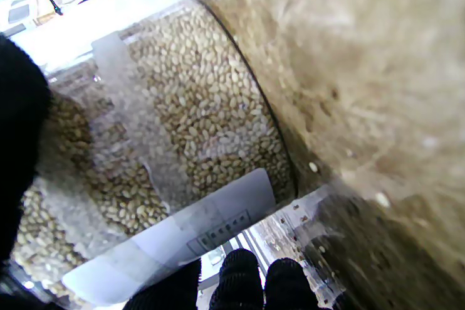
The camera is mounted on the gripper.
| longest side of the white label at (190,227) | 2 inches |
